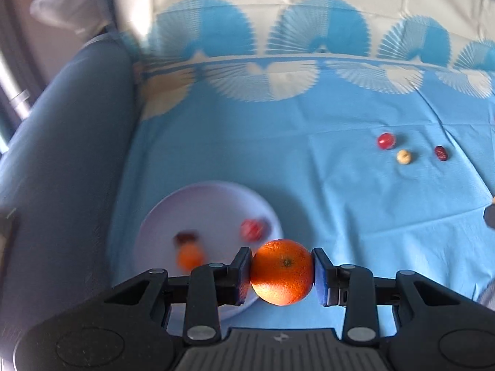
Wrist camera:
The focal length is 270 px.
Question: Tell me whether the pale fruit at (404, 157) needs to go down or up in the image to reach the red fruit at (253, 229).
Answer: down

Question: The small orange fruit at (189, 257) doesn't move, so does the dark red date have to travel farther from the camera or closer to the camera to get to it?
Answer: closer

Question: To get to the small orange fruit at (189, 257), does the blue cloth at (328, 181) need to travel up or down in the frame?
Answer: down

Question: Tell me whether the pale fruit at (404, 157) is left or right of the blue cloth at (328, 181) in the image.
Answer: right

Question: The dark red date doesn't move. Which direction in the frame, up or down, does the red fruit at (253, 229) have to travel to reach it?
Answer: up

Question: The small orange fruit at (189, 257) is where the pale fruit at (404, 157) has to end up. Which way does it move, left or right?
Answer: left

